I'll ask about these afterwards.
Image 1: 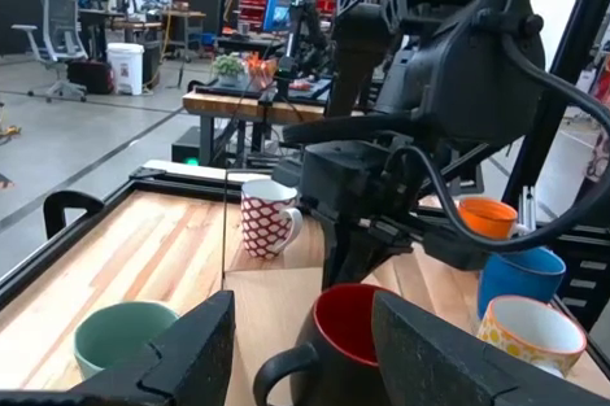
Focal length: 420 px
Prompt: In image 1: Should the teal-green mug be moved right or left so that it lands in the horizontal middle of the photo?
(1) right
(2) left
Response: 1

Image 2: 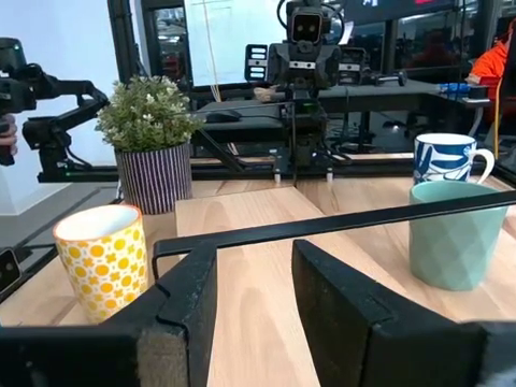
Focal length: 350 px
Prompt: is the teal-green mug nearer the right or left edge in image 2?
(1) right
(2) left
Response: 1

